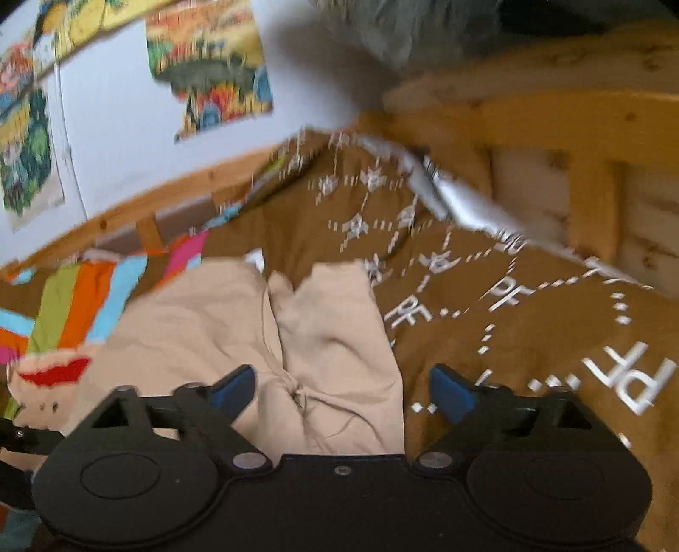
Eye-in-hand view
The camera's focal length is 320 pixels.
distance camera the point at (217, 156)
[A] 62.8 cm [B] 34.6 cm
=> A
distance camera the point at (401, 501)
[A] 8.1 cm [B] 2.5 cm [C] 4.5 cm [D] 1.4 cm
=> C
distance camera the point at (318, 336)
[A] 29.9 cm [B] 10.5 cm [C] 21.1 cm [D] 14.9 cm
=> C
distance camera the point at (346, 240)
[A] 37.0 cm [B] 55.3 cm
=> A
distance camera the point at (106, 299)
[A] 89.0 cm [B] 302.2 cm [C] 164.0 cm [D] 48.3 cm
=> D
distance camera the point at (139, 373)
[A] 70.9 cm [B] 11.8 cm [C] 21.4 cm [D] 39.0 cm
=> C
